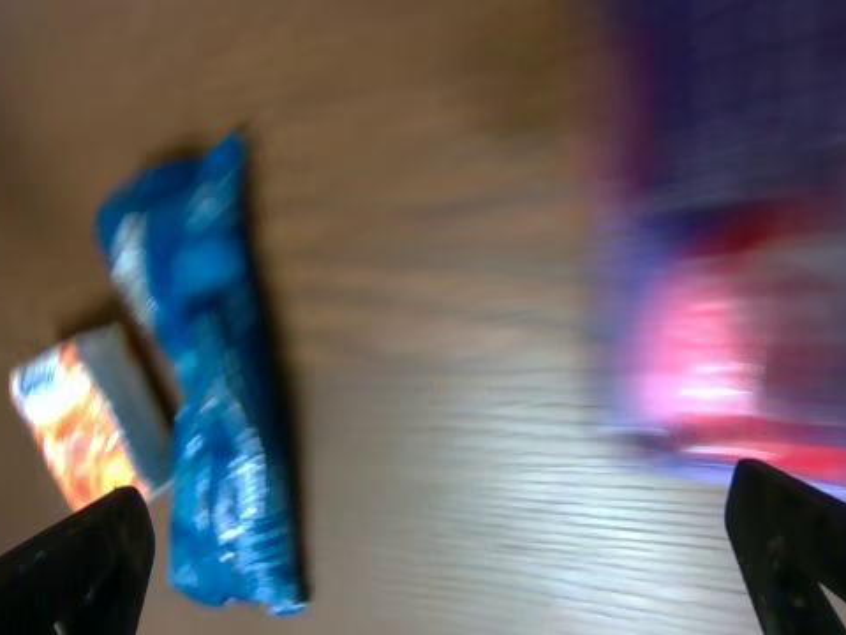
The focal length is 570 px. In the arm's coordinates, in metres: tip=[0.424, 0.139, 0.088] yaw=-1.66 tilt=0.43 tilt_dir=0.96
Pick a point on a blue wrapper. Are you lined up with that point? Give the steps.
Blue wrapper: at (168, 223)
Where the gripper would land: (538, 362)
Offset right in the image ≈ -0.114 m
Offset up in the image ≈ 0.044 m
Image right, in the arm's axes = (cos(yaw), sin(yaw)) = (cos(-1.66), sin(-1.66)) = (-0.089, -0.996)
Image up, in the arm's axes = (-sin(yaw), cos(yaw)) = (0.996, -0.089)
Move = offset right × image right + offset up × image up = -0.114 × (-0.089, -0.996) + 0.044 × (0.996, -0.089) = (0.054, 0.110) m
Target = tip + move = (0.424, 0.139) + (0.054, 0.110) = (0.478, 0.249) m
Length of the move = √(0.054² + 0.110²) = 0.123 m
Lined up (within 0.02 m)? 0.123 ≥ 0.02, so no
